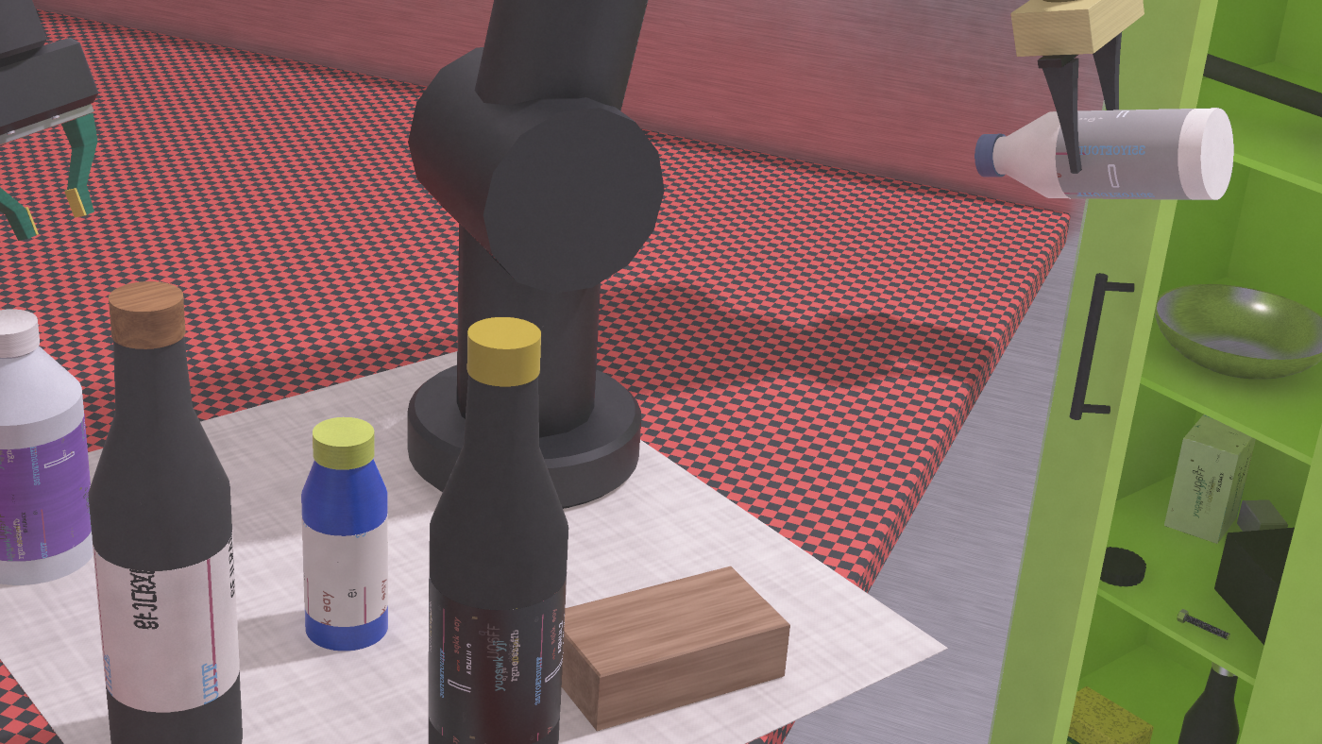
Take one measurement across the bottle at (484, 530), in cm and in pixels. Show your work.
Actual size ~ 5.8 cm
Edges: (429, 529), (567, 532)
Size in pixels = sqrt((567 - 429)**2 + (532 - 529)**2) = 138 px
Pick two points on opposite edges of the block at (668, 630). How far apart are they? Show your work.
Actual size ~ 6.5 cm
Edges: (655, 586), (690, 704)
Size in pixels = sqrt((690 - 655)**2 + (704 - 586)**2) = 123 px
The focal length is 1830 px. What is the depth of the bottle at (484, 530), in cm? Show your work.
Depth = focal length * actual size / size in pixels = 1830 * 5.8 / 138 = 76.9 cm
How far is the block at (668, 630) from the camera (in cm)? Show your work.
Depth = focal length * actual size / size in pixels = 1830 * 6.5 / 123 = 96.7 cm
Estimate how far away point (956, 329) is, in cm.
132.8
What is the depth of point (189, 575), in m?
0.792
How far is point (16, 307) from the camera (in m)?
1.264
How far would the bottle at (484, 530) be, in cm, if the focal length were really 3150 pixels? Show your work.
Depth = focal length * actual size / size in pixels = 3150 * 5.8 / 138 = 132.4 cm
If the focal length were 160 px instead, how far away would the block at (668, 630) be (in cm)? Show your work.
Depth = focal length * actual size / size in pixels = 160 * 6.5 / 123 = 8.5 cm
